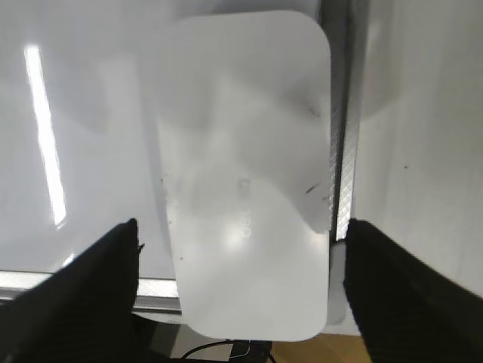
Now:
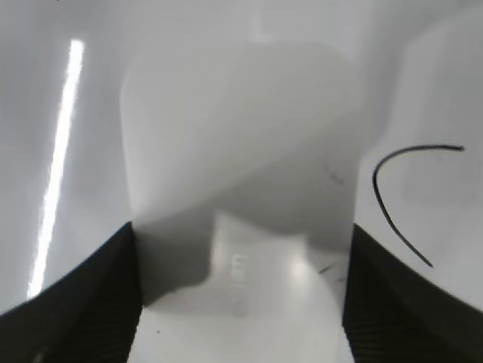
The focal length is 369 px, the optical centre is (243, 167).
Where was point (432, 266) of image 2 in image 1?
out of view
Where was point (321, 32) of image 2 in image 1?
out of view
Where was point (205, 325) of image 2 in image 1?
out of view
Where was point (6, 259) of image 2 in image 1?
out of view
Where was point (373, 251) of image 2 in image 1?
on the gripper
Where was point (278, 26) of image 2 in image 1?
out of view
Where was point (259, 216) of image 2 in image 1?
out of view
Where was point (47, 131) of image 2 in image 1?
out of view
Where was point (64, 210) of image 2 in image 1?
out of view
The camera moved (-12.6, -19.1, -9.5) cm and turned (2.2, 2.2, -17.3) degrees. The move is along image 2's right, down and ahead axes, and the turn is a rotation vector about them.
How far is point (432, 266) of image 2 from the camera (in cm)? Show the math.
Match in image 1: out of view, so can't triangulate
Depth ≈ 22.5 cm
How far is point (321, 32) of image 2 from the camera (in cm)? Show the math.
Match in image 1: out of view, so can't triangulate
Depth ≈ 20.2 cm
